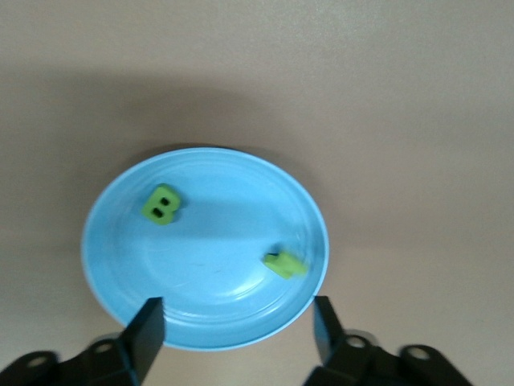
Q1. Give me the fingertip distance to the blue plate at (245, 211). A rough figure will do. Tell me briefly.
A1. I'd put it at 11 centimetres.

